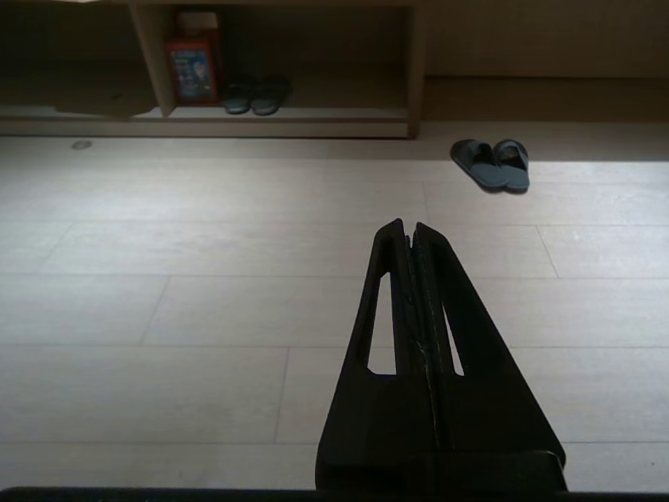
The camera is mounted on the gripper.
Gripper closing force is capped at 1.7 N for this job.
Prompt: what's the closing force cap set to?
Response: The closing force is capped at 1.7 N.

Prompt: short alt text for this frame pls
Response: Gripper above a pale plank floor

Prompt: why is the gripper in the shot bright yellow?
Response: It isn't yellow, the gripper is black.

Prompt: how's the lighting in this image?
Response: Dim and uneven

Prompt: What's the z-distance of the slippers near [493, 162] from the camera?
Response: ~132 centimeters

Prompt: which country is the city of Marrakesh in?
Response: Marrakesh is in Morocco.

